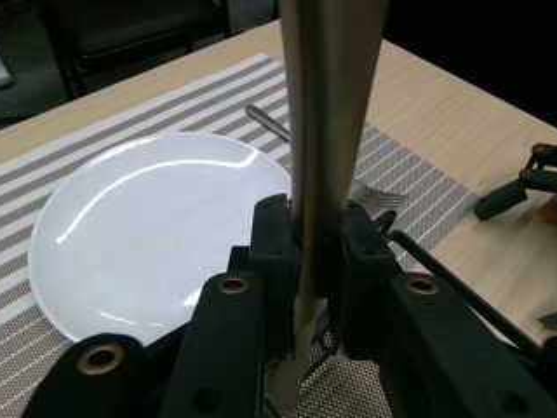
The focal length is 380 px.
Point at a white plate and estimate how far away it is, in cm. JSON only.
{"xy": [145, 218], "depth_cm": 29.7}
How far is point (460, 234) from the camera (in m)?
0.31
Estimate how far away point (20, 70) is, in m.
1.48
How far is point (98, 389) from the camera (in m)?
0.05
